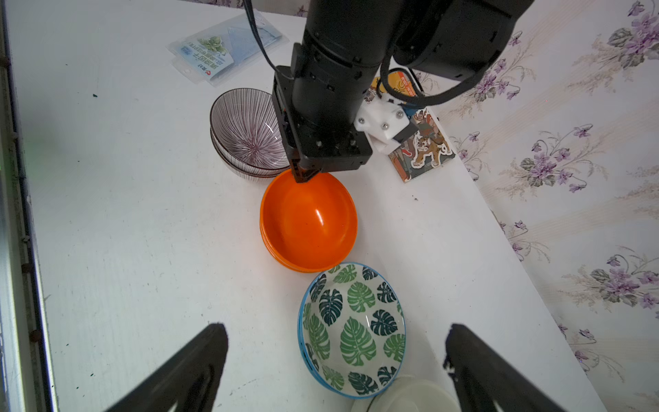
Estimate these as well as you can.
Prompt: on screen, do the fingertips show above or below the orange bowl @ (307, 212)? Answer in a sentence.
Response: The fingertips appear below the orange bowl @ (307, 212) in the picture.

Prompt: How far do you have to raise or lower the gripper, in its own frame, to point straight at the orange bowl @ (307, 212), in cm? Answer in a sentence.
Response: The up/down move of the end effector in its own frame that lines it up with the orange bowl @ (307, 212) is 5.9 centimetres down.

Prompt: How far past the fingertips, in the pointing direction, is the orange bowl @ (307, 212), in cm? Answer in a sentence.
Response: The approach depth from the fingertips to the orange bowl @ (307, 212) is about 21.1 centimetres.

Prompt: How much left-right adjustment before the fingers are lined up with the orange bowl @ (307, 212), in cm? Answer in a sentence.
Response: In the left-right direction, the orange bowl @ (307, 212) is displaced from the claw by 3.5 centimetres left.

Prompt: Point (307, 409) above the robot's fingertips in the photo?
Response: No.

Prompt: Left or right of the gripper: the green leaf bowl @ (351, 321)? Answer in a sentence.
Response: Relative to the gripper, the green leaf bowl @ (351, 321) is on the right.

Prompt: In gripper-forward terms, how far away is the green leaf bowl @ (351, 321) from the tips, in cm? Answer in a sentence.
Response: Moving straight along its axis, the tool tip reaches the level of the green leaf bowl @ (351, 321) after 13.5 centimetres.

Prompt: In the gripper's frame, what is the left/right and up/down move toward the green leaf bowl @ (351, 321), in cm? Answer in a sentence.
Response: The alignment correction needed for the green leaf bowl @ (351, 321) in the gripper's frame is 2.2 centimetres right and 16.2 centimetres down.

